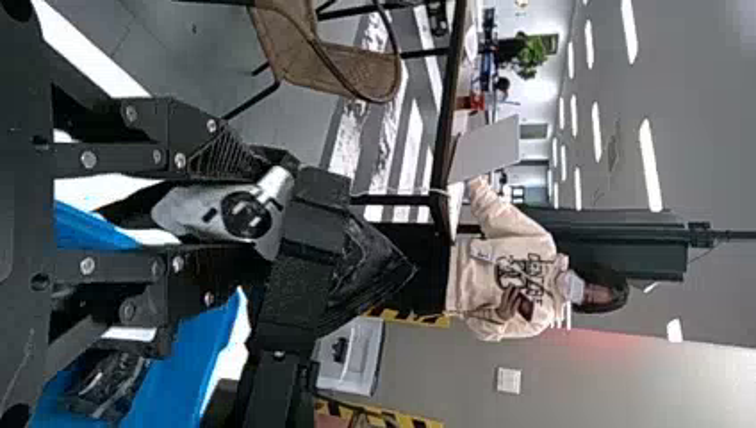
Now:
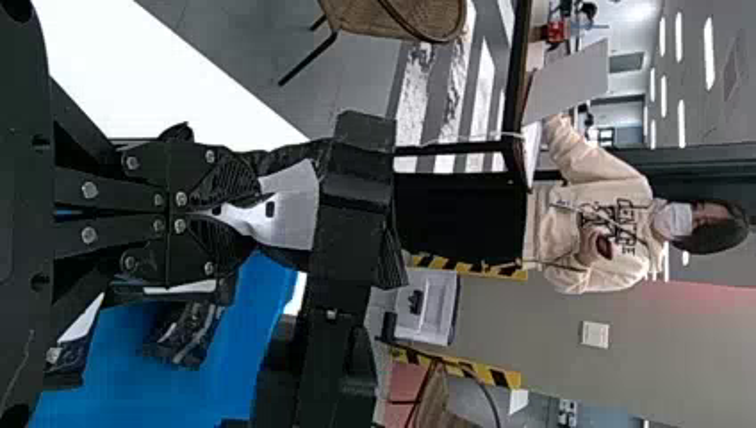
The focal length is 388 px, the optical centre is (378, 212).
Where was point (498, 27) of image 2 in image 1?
[427, 90]
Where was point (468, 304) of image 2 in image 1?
[391, 351]
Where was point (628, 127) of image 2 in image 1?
[535, 187]
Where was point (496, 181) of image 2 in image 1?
[423, 232]
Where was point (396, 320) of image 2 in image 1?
[319, 369]
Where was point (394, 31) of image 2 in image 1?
[335, 87]
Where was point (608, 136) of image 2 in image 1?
[520, 194]
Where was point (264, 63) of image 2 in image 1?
[203, 101]
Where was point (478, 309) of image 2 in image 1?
[402, 357]
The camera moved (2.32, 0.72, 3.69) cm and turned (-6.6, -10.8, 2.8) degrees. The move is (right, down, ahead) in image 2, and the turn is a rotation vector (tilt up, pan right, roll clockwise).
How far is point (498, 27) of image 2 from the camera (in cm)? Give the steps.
Match in image 1: (427, 90)
Lens distortion: small
Without the rotation = (427, 90) rotated by (6.6, 10.8, -2.8) degrees = (500, 28)
Parallax in x = 500 - 498 = 2 px, too small to triangulate
Estimated depth ~ 487.8 cm
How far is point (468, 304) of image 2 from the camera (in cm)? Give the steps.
Match in image 1: (391, 351)
Lens distortion: small
Without the rotation = (391, 351) rotated by (6.6, 10.8, -2.8) degrees = (470, 303)
Parallax in x = 470 - 468 = 2 px, too small to triangulate
Estimated depth ~ 249.0 cm
